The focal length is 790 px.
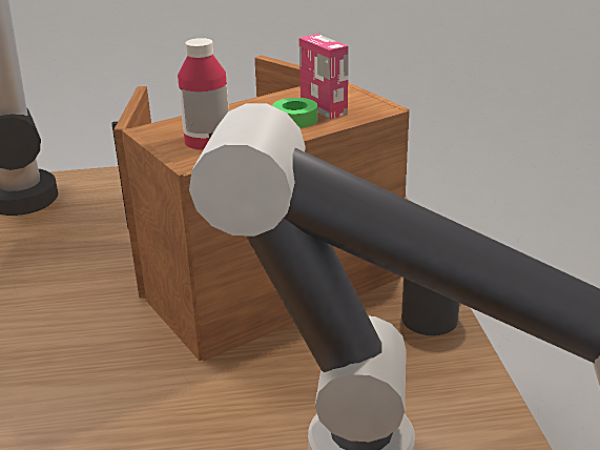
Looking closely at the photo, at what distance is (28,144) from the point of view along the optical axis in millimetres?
1279

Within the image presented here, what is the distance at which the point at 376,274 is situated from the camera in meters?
1.094

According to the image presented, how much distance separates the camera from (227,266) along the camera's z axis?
36.85 inches

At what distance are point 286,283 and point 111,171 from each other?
2.768 ft

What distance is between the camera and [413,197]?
2.682 metres

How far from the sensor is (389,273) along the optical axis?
1108mm

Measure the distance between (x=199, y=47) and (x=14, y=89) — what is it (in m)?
0.518

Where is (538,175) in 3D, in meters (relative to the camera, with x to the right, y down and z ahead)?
(0.856, -0.179, 2.808)

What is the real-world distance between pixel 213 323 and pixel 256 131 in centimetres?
37.6

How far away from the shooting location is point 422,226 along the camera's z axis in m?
0.669

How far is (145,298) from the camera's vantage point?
109.5cm

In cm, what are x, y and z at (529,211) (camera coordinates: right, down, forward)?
(75.3, -4.3, 257.2)

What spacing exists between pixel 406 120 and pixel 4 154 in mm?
665

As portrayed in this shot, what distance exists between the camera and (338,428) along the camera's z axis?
29.80 inches

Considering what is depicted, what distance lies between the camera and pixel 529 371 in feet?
6.174

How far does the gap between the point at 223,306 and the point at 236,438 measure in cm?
16.8

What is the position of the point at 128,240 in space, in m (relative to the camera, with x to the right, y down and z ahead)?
(-0.269, 0.024, 1.240)
